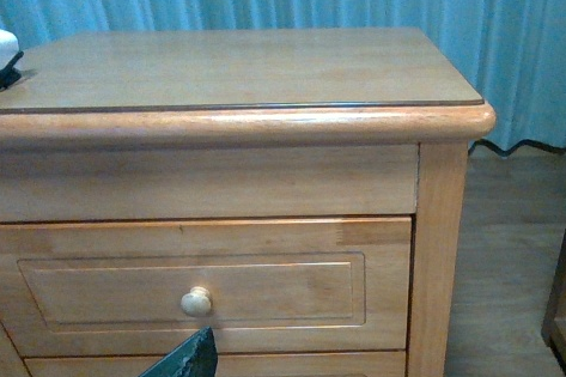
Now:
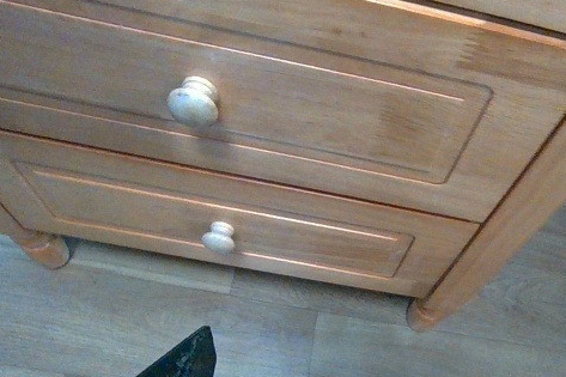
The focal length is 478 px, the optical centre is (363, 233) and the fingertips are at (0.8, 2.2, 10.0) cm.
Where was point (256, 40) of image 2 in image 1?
[227, 257]
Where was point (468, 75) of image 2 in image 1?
[345, 248]
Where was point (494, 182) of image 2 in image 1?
[395, 313]
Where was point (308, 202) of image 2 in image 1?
[282, 364]
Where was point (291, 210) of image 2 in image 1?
[272, 374]
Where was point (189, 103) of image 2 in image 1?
[193, 299]
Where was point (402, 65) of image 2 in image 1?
[308, 251]
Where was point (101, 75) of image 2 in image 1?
[140, 300]
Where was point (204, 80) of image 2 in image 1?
[200, 288]
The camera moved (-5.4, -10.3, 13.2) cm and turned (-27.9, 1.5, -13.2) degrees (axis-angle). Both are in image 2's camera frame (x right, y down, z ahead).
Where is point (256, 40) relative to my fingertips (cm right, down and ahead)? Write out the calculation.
Match in image 1: (227, 257)
Lens distortion: small
With the camera's turn undone = (227, 257) rotated by (27.9, -1.5, 13.2) degrees = (223, -29)
Shift in y = -29 − 40 = -69 px
Pixels from centre = -29 − 233 = -262 px
Depth = (focal length × move down − pixels from centre × move ahead) / shift = (478 × (-10.3) − (-262) × 13.2) / (-69) = (-4923.4 − (-3458.4)) / (-69) = -1465 / (-69) = 21.2 cm
Right of the camera = (x − centre x) × depth / focal length = (256 − 363) × 21.2 / 478 = -4.7 cm
Down from the camera = (y − centre y) × depth / focal length = (40 − 233) × 21.2 / 478 = -8.6 cm
Offset = (right, down, depth) − fingertips = (-4.7, -8.6, 21.2) − (0.8, 2.2, 10.0) = (-5.5, -10.8, 11.2) cm
Between the fingers? no
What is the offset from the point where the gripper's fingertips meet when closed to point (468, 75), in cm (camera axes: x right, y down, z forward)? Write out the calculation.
Match in image 1: (345, 248)
Lens distortion: small
With the camera's turn undone = (345, 248) rotated by (27.9, -1.5, 13.2) degrees = (356, -6)
Shift in x = 356 − 468 = -112 px
Pixels from centre = 356 − 363 = -7 px
Depth = (focal length × move right − pixels from centre × move ahead) / shift = (478 × (-5.4) − (-7) × 13.2) / (-112) = (-2581.2 − (-92.4)) / (-112) = -2488.8 / (-112) = 22.2 cm
Right of the camera = (x − centre x) × depth / focal length = (468 − 363) × 22.2 / 478 = 4.9 cm
Down from the camera = (y − centre y) × depth / focal length = (75 − 233) × 22.2 / 478 = -7.3 cm
Offset = (right, down, depth) − fingertips = (4.9, -7.3, 22.2) − (0.8, 2.2, 10.0) = (4.1, -9.5, 12.2) cm
Between the fingers? no
